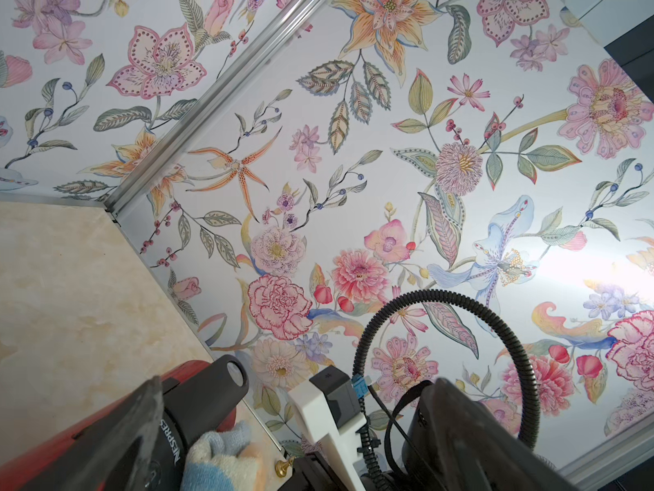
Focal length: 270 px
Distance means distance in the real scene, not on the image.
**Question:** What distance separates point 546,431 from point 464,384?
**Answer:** 17.7 cm

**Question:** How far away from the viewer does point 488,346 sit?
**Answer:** 61.0 cm

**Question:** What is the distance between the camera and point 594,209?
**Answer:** 58.3 cm

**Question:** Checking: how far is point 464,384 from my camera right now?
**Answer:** 61.8 cm

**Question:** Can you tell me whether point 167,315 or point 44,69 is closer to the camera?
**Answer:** point 44,69

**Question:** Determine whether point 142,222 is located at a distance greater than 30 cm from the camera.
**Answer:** yep

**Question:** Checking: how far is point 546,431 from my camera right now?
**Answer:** 61.8 cm

